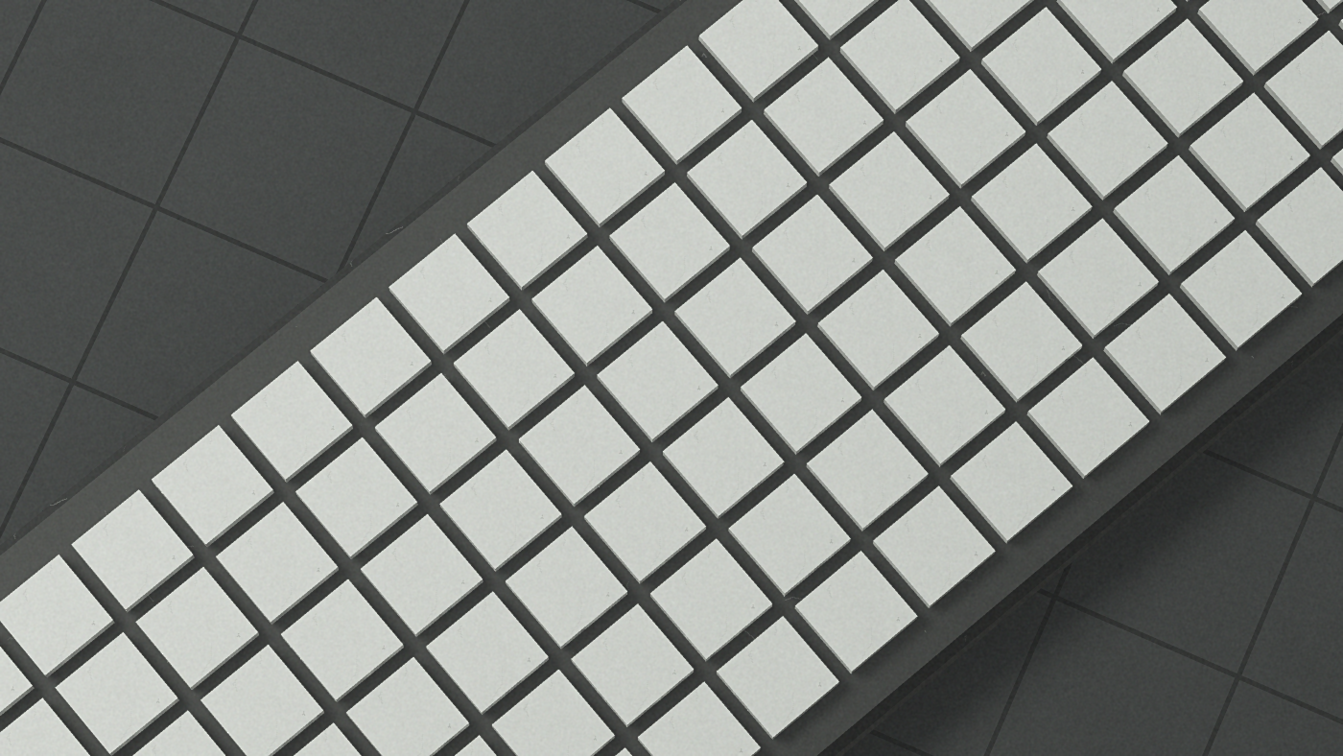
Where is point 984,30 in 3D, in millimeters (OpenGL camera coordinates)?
(59, 66, -943)

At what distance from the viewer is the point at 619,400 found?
92.7 cm

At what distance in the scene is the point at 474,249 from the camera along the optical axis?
0.937m

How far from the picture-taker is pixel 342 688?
91.6 cm

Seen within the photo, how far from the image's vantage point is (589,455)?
3.035 feet

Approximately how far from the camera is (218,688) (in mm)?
916

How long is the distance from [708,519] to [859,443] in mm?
31

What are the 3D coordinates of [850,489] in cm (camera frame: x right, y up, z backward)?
(3.3, -2.1, -92.4)

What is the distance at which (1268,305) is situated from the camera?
932mm

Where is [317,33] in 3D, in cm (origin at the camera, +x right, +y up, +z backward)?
(-6.8, 6.7, -96.0)

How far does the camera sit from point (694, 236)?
93.4 cm

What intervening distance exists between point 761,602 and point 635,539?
0.026 meters

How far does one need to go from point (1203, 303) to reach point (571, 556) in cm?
12.8

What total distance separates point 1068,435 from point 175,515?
0.167 meters

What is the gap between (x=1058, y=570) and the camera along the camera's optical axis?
93.1 cm

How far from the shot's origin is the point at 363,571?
3.019 feet

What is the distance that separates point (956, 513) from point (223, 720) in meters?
0.141

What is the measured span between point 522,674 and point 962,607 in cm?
8.2
